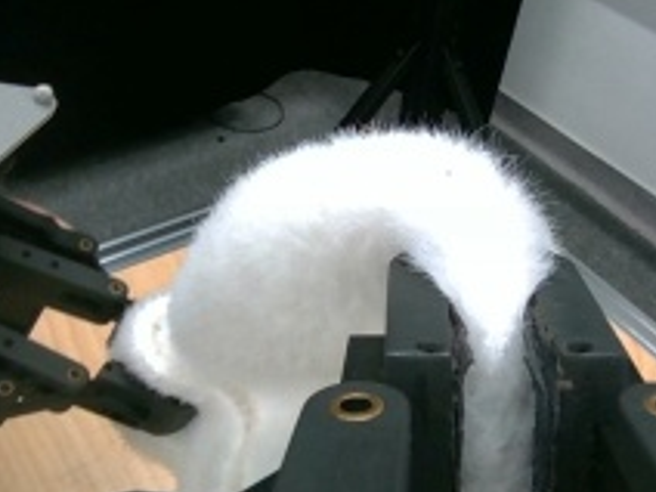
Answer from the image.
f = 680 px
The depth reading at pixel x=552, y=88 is 5 ft.
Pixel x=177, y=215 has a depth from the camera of 5 ft.
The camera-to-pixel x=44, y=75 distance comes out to 5 ft.
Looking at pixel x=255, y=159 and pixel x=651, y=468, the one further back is pixel x=255, y=159.
